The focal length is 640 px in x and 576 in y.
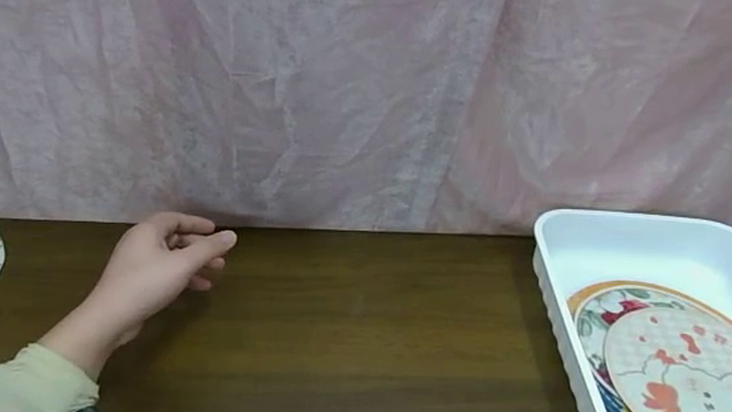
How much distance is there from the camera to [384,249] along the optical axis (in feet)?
2.602

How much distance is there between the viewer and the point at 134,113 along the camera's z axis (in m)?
0.632

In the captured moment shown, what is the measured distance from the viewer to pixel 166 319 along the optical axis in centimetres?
65.3

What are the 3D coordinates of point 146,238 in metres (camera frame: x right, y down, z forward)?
(-0.189, 0.031, 0.543)

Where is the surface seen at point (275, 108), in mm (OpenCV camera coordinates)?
(-88, -104, 604)

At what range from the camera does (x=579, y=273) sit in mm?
752

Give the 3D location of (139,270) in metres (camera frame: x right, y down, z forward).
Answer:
(-0.184, 0.057, 0.517)

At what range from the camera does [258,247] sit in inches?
30.10

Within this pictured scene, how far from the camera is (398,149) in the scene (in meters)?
0.683

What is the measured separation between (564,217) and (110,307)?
0.480 meters

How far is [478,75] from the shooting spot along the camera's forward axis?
24.29 inches

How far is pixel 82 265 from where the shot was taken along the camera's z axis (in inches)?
28.45

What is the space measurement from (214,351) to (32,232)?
292mm

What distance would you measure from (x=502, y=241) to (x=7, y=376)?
22.13 inches

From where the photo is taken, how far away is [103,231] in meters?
0.779

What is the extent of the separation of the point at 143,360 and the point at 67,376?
152 mm
